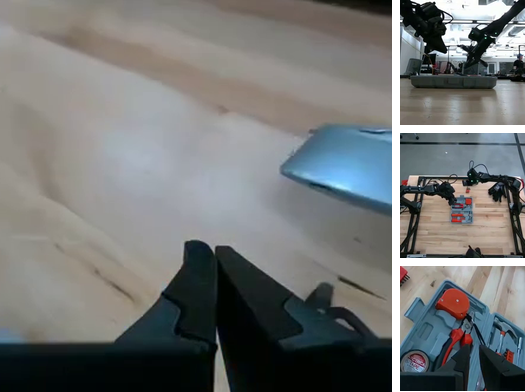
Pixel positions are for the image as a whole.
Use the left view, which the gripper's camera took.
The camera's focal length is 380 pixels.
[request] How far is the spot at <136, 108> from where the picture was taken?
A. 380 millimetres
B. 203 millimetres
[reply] B
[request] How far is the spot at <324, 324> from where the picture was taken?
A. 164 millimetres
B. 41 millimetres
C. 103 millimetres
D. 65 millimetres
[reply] D
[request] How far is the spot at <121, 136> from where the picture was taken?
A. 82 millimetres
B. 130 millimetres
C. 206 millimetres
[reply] C
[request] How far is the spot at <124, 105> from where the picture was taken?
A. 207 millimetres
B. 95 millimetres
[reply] A
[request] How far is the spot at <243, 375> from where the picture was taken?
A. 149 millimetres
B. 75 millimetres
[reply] B
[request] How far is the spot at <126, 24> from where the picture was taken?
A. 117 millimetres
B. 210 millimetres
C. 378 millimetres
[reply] B
